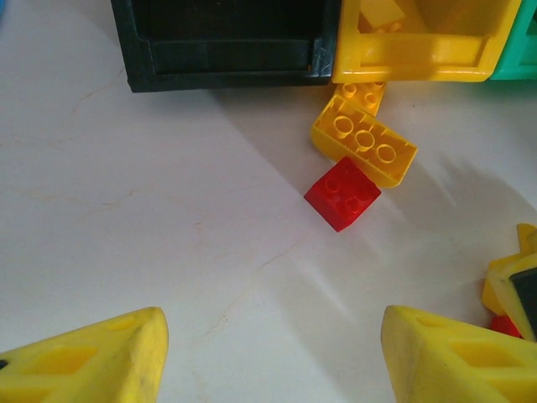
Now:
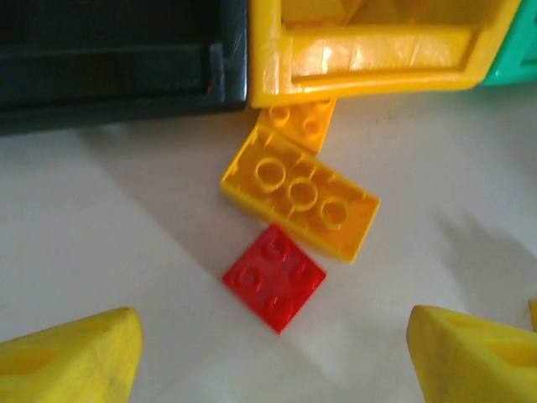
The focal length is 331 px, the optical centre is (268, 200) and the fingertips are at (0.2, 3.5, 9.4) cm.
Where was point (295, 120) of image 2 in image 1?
[359, 94]
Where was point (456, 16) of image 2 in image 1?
[471, 31]
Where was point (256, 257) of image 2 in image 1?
[333, 176]
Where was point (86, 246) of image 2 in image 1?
[219, 167]
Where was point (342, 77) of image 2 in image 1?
[394, 66]
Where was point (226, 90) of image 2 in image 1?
[319, 69]
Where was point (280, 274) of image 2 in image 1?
[350, 187]
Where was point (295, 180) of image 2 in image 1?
[360, 131]
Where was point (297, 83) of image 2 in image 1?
[365, 68]
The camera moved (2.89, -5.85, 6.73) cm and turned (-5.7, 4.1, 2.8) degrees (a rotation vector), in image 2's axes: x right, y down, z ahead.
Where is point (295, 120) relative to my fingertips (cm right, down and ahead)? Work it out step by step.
In image 1: (359, 94)
Lens distortion: small
Without the rotation = (359, 94) rotated by (5.7, -4.1, -2.8) degrees = (331, 55)
Parallax in y = 55 - 120 = -65 px
Pixels from centre = 55 - 200 = -145 px
Depth = (focal length × move down - pixels from centre × move ahead) / parallax = (331 × (-5.85) - (-145) × 6.73) / (-65) = (-1936.35 - (-975.85)) / (-65) = -960.5 / (-65) = 14.8 cm
Right of the camera = (x - centre x) × depth / focal length = (295 - 268) × 14.8 / 331 = 1.2 cm
Down from the camera = (y - centre y) × depth / focal length = (120 - 200) × 14.8 / 331 = -3.6 cm
Offset = (right, down, depth) - fingertips = (1.2, -3.6, 14.8) - (0.2, 3.5, 9.4) = (1.0, -7.1, 5.4) cm
Between the fingers? no
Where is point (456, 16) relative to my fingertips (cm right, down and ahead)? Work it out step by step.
In image 1: (471, 31)
Lens distortion: small
Without the rotation = (471, 31) rotated by (5.7, -4.1, -2.8) degrees = (441, -14)
Parallax in y = -14 - 16 = -30 px
Pixels from centre = -14 - 200 = -214 px
Depth = (focal length × move down - pixels from centre × move ahead) / parallax = (331 × (-5.85) - (-214) × 6.73) / (-30) = (-1936.35 - (-1440.22)) / (-30) = -496.13 / (-30) = 16.5 cm
Right of the camera ≈ 9.5 cm
Down from the camera ≈ -9.3 cm
Offset = (right, down, depth) - fingertips = (9.5, -9.3, 16.5) - (0.2, 3.5, 9.4) = (9.3, -12.8, 7.1) cm
Between the fingers? no
